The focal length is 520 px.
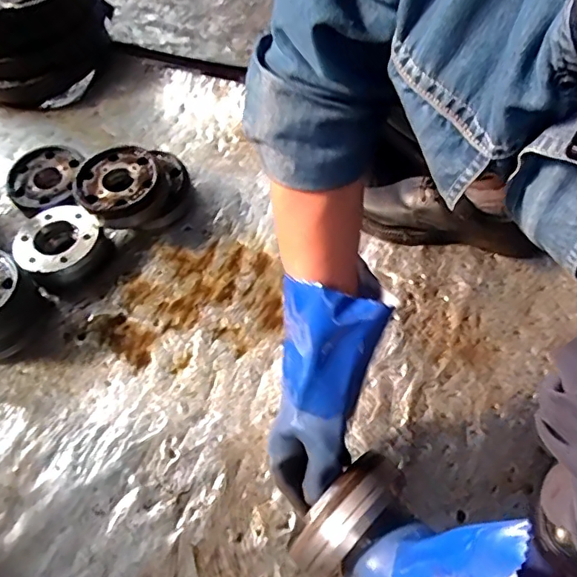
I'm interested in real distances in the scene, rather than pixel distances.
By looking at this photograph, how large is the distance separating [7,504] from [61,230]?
1.170 feet

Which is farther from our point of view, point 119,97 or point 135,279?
point 119,97

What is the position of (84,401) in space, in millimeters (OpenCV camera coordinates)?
(-249, 138, 633)

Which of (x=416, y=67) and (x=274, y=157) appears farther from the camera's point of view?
(x=274, y=157)

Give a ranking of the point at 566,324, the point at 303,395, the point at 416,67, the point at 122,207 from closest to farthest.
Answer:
the point at 416,67, the point at 303,395, the point at 566,324, the point at 122,207

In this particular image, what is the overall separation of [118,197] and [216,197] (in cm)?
14.7

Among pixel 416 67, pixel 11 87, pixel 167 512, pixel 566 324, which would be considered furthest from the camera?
pixel 11 87

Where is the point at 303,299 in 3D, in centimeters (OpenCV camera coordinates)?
(1.2, 0.9, 41.4)

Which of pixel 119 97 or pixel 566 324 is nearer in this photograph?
pixel 566 324

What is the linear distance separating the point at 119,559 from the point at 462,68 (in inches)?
21.16

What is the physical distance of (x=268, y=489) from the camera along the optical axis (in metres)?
0.544

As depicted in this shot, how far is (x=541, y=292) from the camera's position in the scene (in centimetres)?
64.4

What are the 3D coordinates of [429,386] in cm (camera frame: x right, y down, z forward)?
(16.6, 11.5, 59.6)

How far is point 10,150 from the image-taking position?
0.815 meters

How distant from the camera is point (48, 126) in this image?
847 millimetres

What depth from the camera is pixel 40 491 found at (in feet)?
1.849

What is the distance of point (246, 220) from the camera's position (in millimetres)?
761

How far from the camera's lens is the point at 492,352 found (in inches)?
24.16

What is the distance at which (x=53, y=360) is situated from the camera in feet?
2.183

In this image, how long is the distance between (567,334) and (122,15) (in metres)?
0.850

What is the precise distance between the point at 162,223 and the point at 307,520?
47.6cm

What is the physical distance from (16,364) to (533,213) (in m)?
0.628

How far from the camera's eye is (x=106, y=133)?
83.1 cm
